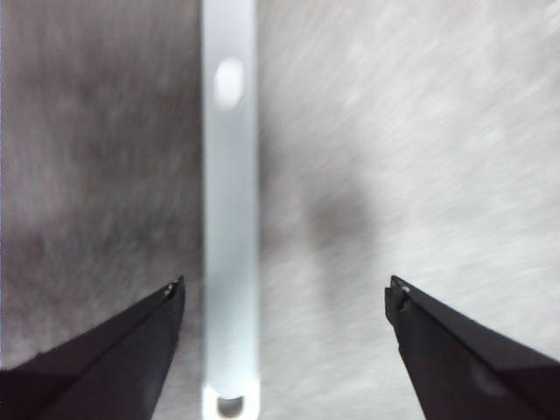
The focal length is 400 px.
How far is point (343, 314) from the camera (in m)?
0.172
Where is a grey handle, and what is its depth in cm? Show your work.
Position in the image: (229, 211)
Edges: (204, 210), (257, 210)
Span in pixels = 257 - 204 = 53 px
Real span ≈ 2.2 cm
Distance = focal length × real span / span in pixels = 400 × 2.2 / 53 = 16.6 cm
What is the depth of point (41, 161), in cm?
13.6
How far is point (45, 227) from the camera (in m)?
0.134
